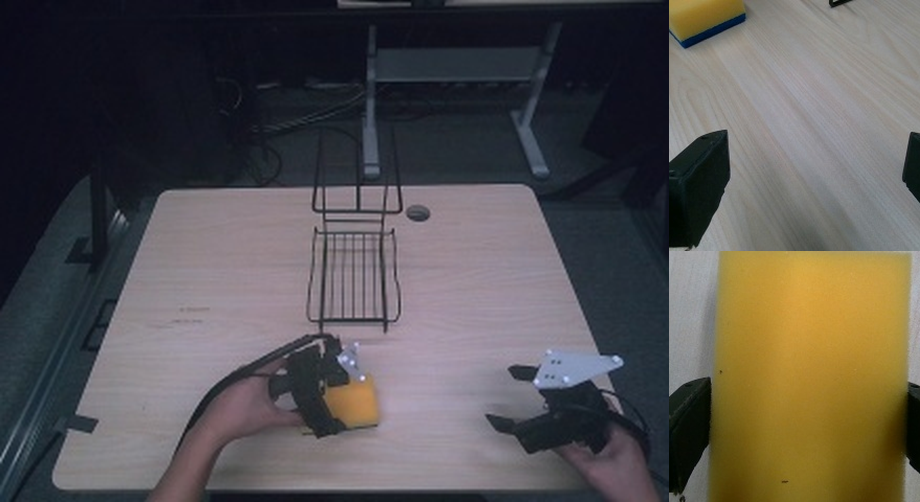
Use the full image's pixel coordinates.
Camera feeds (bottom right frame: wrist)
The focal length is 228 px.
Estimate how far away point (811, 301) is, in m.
0.069
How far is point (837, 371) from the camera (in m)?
0.071
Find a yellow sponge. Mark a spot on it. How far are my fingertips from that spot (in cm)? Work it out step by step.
Where the fingertips would meet: pixel (797, 391), depth ≈ 11.4 cm
Yellow sponge: pixel (809, 376), depth ≈ 7.0 cm
Ahead = object depth − fingertip depth = 7.0 − 11.4 = -4.4 cm
Right of the fingertips ≈ 0.0 cm
Down from the fingertips ≈ -0.7 cm
Total distance = √(ahead² + right² + down²) = √((-4.4)² + 0.0² + (-0.7)²) = 4.5 cm
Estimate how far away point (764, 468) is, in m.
0.070
